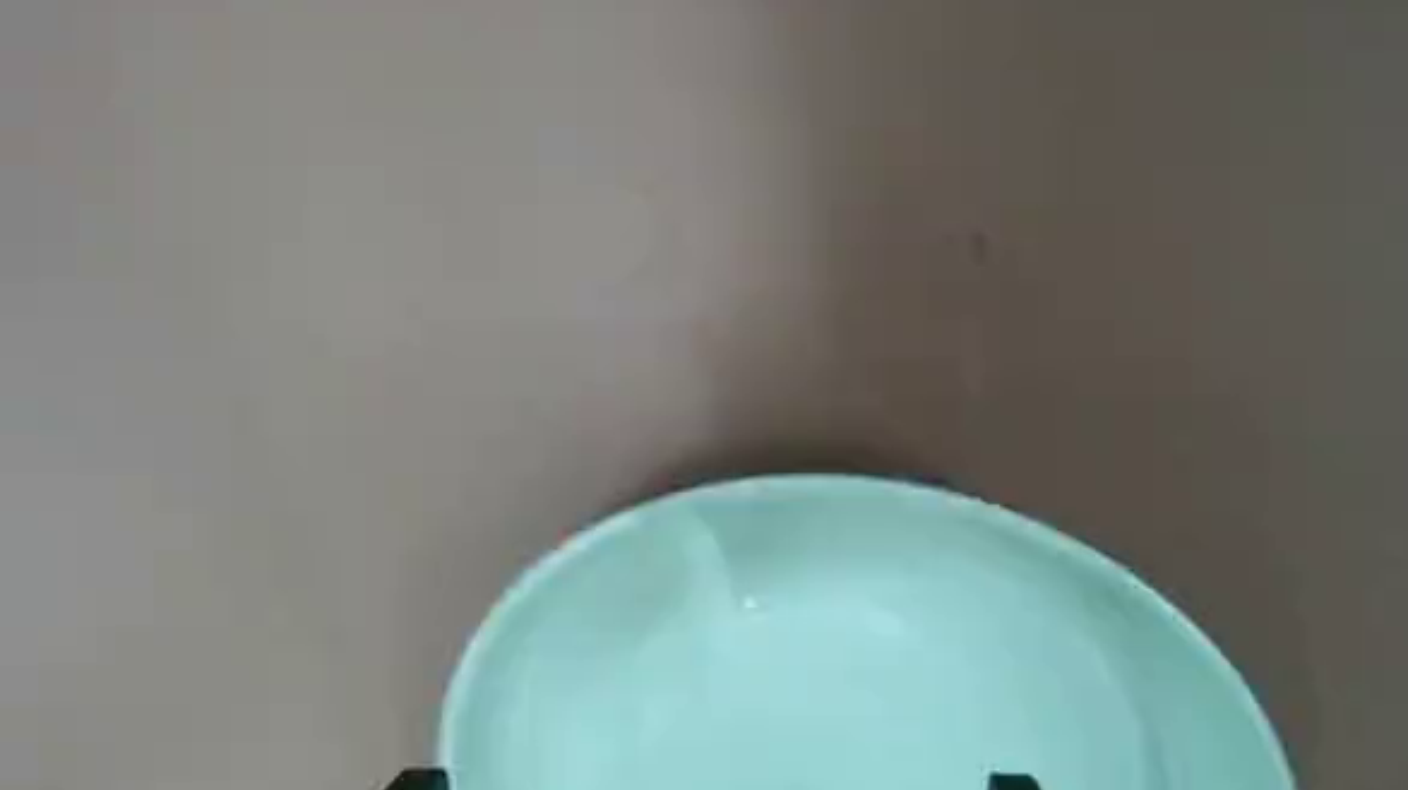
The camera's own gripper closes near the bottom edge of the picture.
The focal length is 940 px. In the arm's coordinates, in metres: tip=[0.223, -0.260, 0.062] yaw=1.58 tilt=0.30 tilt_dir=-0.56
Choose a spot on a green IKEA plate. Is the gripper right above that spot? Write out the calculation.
Green IKEA plate: pixel (734, 719)
Going straight down, the gripper lands at: (788, 600)
Offset right in the picture ≈ -0.014 m
Offset up in the picture ≈ -0.036 m
Picture right, in the arm's axes = (cos(yaw), sin(yaw)) = (cos(1.58), sin(1.58)) = (-0.009, 1.000)
Picture up, in the arm's axes = (-sin(yaw), cos(yaw)) = (-1.000, -0.009)
Move = offset right · picture right + offset up · picture up = -0.014 · (-0.009, 1.000) + (-0.036) · (-1.000, -0.009) = (0.036, -0.014) m
Goal = tip + move = (0.223, -0.260) + (0.036, -0.014) = (0.259, -0.274) m
Length of the move = √(0.036² + (-0.014)²) = 0.039 m
Lined up (within 0.02 m)? 0.039 ≥ 0.02, so no
